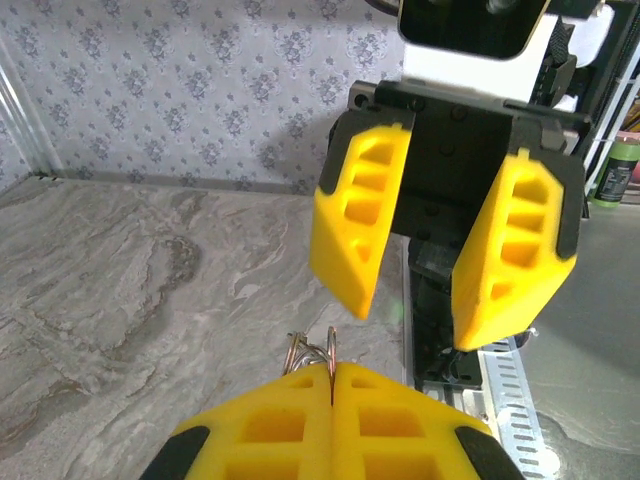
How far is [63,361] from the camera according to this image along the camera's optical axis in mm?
434

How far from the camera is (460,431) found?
0.062m

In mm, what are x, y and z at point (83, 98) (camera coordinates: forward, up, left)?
(722, 264, 449)

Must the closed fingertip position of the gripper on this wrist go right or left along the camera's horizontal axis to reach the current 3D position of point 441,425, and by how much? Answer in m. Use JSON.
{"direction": "right", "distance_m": 0.018}

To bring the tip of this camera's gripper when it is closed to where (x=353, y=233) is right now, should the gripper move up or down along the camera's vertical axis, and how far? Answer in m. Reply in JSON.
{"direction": "up", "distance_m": 0.037}

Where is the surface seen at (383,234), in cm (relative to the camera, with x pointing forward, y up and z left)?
(11.7, 0.2, -1.7)

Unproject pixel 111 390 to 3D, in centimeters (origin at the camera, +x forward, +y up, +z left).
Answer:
(40.7, -15.7, 22.3)

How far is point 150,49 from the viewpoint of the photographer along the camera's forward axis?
0.652 meters

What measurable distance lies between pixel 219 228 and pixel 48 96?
44.4 cm

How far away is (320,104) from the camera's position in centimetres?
66.8

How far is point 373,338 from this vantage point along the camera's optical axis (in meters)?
0.459

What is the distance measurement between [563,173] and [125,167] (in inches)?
33.37

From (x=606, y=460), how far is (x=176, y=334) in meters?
0.454

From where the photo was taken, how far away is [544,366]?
16.83 inches

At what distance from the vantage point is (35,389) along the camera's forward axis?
408 mm

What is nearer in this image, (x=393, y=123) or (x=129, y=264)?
(x=393, y=123)

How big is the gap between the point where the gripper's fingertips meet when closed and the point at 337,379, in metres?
0.014

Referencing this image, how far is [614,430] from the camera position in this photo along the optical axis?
37.3cm

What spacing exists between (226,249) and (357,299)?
49.5 centimetres

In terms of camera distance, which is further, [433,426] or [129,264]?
[129,264]

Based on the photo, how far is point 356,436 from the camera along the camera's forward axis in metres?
0.062

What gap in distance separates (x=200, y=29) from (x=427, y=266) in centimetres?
52.6

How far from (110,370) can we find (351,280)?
0.416 meters

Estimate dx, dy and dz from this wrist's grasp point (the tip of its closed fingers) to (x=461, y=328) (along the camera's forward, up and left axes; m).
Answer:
(0.022, 0.009, -0.039)

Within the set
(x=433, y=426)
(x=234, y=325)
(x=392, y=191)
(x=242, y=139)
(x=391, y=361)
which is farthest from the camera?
(x=242, y=139)

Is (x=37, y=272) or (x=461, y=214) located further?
(x=37, y=272)

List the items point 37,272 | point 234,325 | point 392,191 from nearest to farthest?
point 392,191 → point 234,325 → point 37,272
